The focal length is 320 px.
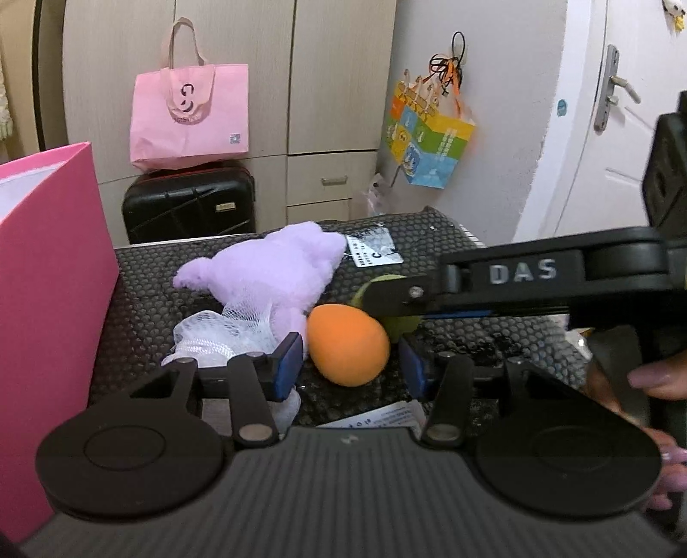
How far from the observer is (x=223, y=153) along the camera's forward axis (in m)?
0.73

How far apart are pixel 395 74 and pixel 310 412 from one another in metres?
1.10

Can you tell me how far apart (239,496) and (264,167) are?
40.39 inches

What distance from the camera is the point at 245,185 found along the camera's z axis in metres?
0.77

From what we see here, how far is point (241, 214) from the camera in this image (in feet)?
2.57

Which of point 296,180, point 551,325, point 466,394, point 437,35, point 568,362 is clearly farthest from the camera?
point 296,180

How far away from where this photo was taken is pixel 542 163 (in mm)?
538

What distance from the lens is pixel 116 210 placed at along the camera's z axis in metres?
0.80

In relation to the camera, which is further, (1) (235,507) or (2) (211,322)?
(2) (211,322)

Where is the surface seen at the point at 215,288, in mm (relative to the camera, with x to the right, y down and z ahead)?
(-81, 14, 185)

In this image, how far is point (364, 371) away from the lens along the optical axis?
15.1 cm

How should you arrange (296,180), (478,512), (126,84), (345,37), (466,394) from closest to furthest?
(478,512) → (466,394) → (126,84) → (345,37) → (296,180)

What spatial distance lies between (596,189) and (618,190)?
0.14m

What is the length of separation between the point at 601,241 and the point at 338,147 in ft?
3.48

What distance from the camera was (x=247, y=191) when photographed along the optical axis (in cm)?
77.6

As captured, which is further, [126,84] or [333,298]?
[126,84]

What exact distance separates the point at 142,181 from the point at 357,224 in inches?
27.24

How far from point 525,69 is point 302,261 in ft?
2.10

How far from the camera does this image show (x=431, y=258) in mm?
270

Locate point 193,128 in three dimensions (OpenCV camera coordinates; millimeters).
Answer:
(-384, -343, 683)

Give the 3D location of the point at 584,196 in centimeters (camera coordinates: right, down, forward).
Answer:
(58.8, -17.1, 62.4)

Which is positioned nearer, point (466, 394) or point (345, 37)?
point (466, 394)

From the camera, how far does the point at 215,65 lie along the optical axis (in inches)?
26.26
